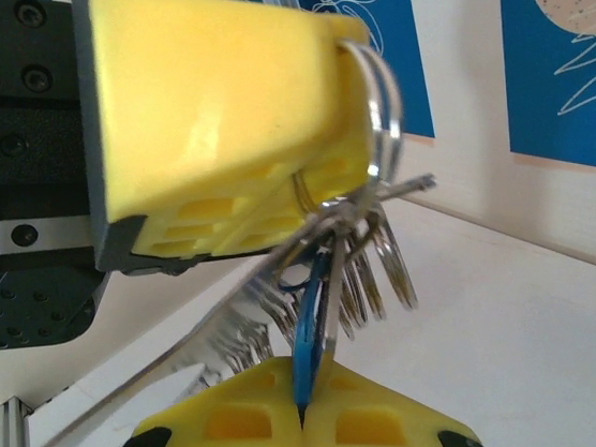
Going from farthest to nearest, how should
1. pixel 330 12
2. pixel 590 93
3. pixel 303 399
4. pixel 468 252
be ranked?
1. pixel 330 12
2. pixel 468 252
3. pixel 590 93
4. pixel 303 399

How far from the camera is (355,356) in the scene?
0.531 m

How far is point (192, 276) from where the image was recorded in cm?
80.3

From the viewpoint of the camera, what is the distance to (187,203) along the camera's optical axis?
64 millimetres

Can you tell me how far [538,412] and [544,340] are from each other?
0.088 meters

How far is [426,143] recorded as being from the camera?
0.667 m

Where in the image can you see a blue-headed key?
(313, 322)

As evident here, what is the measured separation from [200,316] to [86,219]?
2.012ft

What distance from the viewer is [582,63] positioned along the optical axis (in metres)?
0.422

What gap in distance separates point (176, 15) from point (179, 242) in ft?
0.144

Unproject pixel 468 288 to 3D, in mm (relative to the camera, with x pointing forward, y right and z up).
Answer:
(556, 227, -87)

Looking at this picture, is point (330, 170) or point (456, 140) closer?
point (330, 170)

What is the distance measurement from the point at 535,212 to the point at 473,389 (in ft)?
0.873

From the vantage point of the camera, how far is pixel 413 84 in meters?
0.619

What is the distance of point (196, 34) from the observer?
5.3 cm

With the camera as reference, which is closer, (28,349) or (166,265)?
(166,265)

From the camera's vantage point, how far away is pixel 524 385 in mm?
431

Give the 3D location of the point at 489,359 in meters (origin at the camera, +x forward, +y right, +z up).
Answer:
(0.467, 0.215, -0.153)
